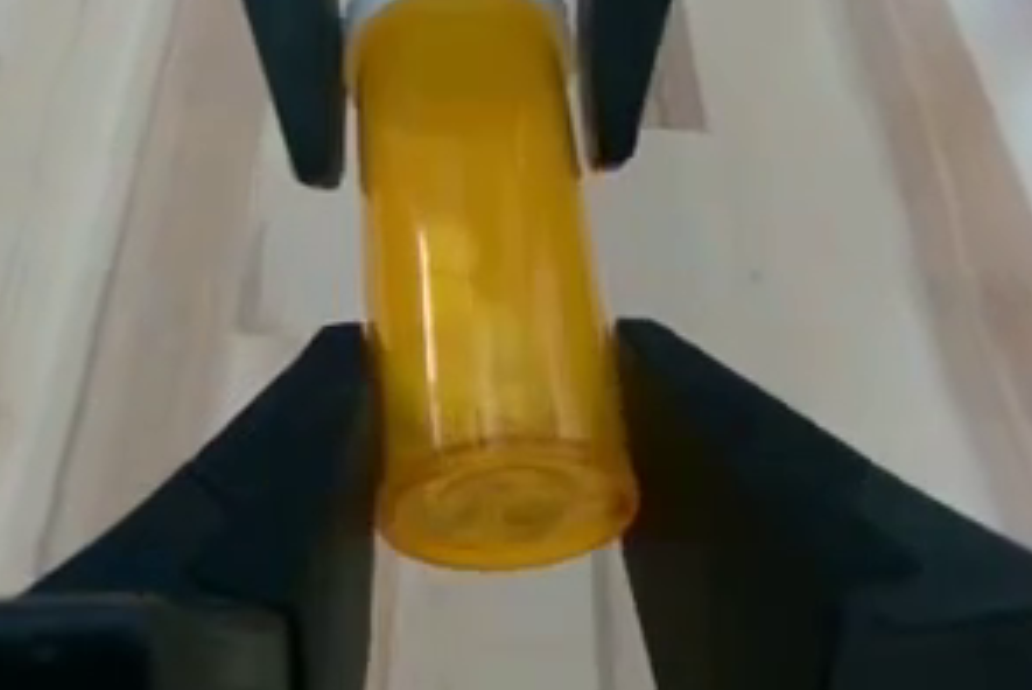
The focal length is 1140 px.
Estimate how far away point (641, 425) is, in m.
0.090
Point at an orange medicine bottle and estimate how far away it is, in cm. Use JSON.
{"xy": [512, 492], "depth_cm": 9.0}
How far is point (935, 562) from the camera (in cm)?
6.2
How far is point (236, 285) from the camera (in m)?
0.296
